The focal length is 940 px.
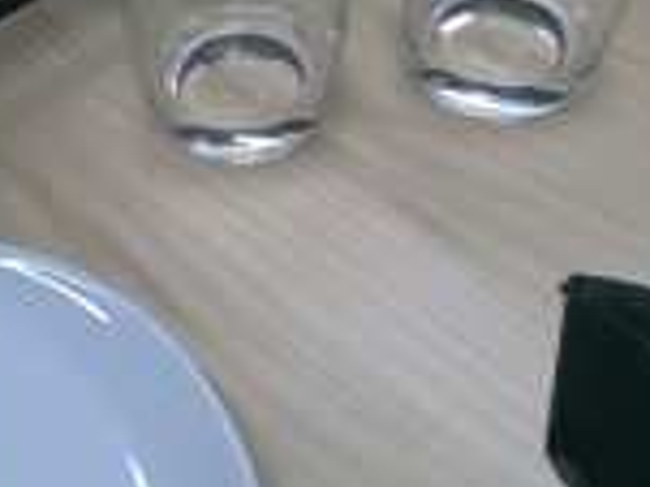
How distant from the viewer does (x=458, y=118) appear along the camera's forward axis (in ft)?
1.036

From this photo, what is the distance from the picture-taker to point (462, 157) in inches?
12.03

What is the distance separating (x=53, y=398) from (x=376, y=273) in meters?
0.100

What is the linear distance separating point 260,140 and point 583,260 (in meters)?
0.101

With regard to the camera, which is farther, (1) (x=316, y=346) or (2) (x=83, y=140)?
(2) (x=83, y=140)

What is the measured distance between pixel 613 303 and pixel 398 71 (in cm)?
24.2

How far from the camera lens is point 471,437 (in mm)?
249

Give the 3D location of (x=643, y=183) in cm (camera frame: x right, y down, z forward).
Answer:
(9.4, -1.8, 30.1)

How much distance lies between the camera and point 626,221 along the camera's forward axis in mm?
292

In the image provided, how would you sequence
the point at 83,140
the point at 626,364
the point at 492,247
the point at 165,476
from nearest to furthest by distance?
the point at 626,364
the point at 165,476
the point at 492,247
the point at 83,140

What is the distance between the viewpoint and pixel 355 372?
258 mm

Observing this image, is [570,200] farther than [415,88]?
No

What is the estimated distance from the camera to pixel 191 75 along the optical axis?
267mm

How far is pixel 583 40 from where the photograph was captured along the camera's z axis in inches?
11.47

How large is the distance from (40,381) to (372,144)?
131mm

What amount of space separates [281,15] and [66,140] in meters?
0.096

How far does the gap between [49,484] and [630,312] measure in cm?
17.6

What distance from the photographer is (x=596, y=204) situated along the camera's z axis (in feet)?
0.972

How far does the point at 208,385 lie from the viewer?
0.745 feet

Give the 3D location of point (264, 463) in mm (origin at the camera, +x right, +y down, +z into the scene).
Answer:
(-16, 57, 242)

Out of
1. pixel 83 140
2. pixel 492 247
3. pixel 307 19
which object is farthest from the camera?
pixel 83 140

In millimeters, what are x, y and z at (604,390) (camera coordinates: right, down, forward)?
(26, 14, 93)

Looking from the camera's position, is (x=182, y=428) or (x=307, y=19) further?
(x=307, y=19)
